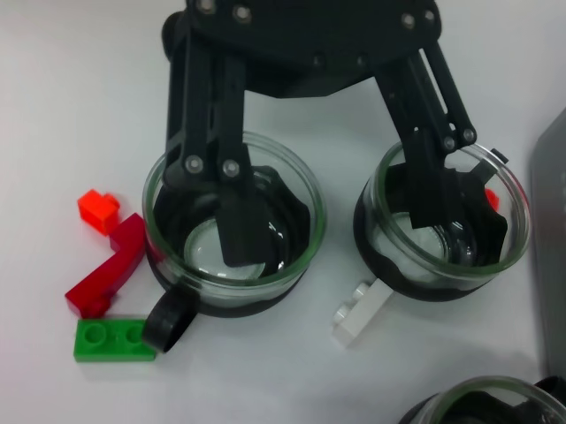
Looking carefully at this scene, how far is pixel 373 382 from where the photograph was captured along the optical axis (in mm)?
243

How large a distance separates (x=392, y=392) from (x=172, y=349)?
0.328 ft

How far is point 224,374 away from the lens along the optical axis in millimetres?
232

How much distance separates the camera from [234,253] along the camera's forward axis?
16.2cm

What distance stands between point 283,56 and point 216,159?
0.037 metres

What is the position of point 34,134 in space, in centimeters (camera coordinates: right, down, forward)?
(-12.7, -4.0, 27.1)

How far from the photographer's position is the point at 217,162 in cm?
15.5

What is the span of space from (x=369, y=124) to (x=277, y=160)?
93mm

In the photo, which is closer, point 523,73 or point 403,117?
point 403,117

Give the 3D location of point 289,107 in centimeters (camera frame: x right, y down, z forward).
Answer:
(0.1, -6.3, 31.4)

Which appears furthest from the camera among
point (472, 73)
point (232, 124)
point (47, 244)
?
point (472, 73)

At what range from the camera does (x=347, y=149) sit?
0.307 m

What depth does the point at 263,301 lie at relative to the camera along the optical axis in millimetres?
227

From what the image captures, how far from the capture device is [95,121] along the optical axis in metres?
0.282

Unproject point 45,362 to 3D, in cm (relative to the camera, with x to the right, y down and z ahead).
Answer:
(-9.9, 6.0, 22.0)

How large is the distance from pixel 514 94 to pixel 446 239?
0.136 metres

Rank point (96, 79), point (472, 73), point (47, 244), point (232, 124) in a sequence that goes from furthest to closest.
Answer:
1. point (472, 73)
2. point (96, 79)
3. point (47, 244)
4. point (232, 124)

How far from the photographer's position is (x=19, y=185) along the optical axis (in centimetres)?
25.6

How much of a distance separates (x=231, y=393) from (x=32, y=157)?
0.491 ft

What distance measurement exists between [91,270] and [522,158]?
254mm

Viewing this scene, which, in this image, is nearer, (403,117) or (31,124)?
(403,117)

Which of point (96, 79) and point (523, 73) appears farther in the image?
point (523, 73)

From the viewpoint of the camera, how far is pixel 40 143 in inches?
10.61
